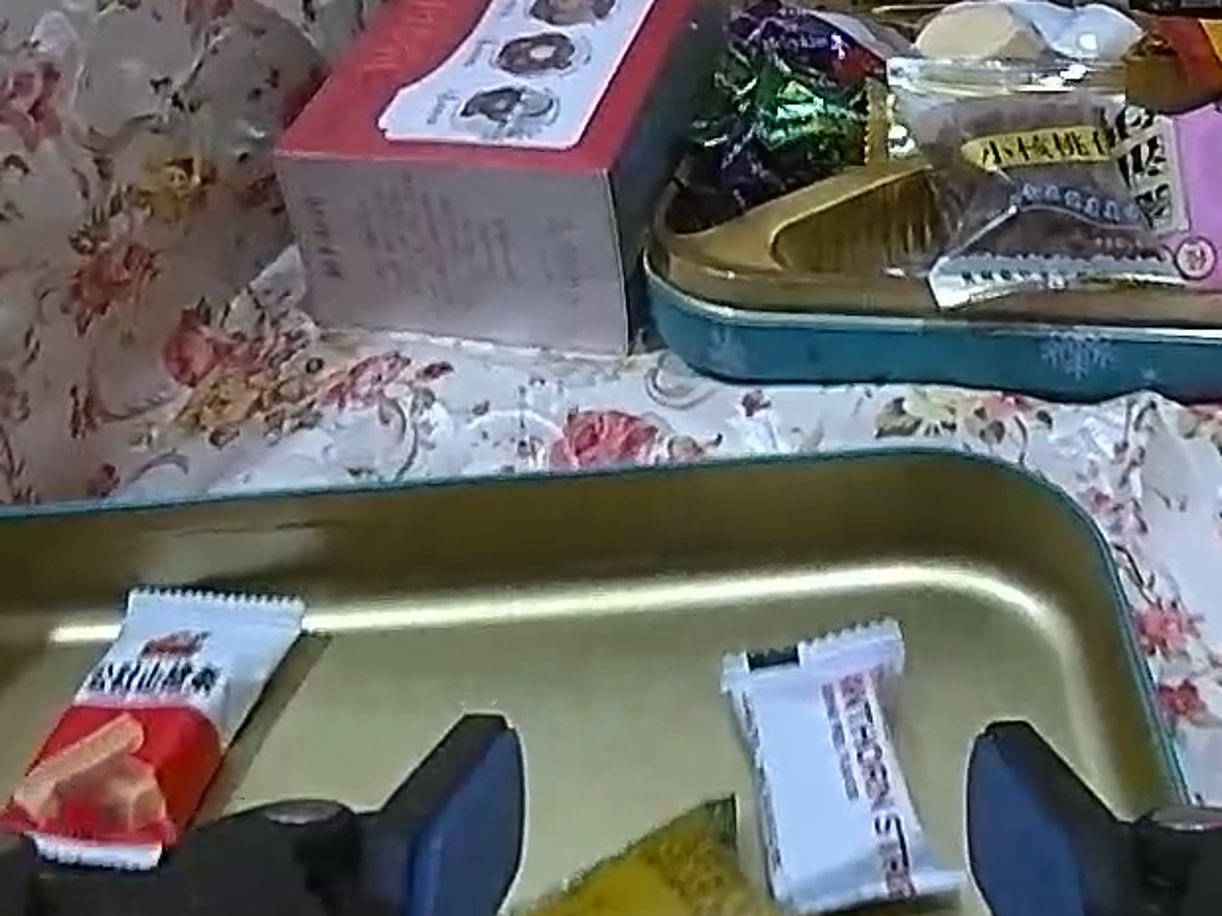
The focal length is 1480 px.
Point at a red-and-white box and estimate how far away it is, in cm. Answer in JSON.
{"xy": [472, 176], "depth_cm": 37.9}
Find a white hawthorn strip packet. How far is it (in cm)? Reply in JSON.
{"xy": [843, 836], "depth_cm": 24.8}
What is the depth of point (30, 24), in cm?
33.8
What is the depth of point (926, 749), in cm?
28.0
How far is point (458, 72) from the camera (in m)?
0.409
